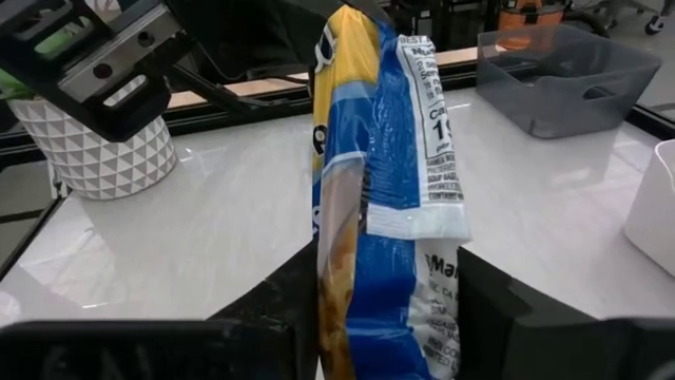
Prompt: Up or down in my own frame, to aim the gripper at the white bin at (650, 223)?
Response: down

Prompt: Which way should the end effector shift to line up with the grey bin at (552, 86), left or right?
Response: right

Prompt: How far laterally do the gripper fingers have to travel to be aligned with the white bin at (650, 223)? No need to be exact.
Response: 23 cm to the right

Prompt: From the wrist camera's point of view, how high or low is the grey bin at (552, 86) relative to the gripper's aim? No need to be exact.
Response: 3 cm up

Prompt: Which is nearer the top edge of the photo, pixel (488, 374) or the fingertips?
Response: the fingertips

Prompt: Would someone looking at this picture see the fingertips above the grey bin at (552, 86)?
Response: no

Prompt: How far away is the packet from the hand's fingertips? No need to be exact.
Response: ~4 cm

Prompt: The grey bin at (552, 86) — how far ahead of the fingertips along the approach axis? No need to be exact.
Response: ~30 cm

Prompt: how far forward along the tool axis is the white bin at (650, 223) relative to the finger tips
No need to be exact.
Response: ~14 cm

